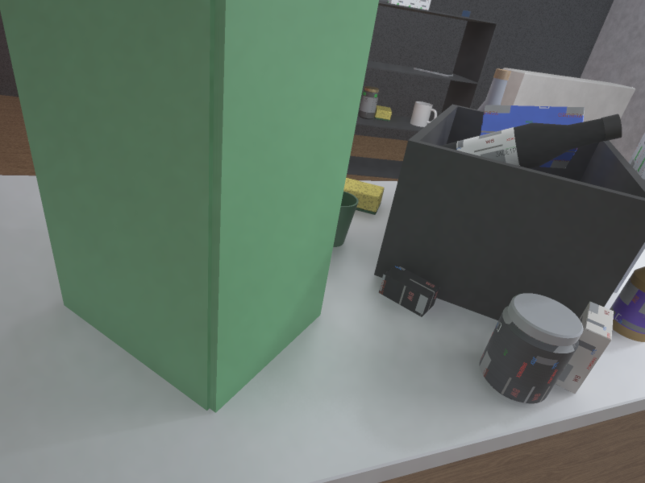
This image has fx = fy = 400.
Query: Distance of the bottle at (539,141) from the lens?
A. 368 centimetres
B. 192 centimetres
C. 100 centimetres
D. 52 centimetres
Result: D
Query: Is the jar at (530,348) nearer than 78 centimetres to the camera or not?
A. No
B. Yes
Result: B
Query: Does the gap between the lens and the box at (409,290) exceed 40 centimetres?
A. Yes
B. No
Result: A
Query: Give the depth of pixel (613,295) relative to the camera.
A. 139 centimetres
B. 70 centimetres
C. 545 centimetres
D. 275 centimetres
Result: B
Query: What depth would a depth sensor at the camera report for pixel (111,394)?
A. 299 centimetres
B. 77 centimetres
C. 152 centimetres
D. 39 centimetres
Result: D
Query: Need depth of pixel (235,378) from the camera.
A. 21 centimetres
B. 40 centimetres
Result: B
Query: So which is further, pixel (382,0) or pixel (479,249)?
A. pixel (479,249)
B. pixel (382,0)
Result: B
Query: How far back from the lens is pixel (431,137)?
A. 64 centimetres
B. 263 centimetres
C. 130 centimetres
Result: A
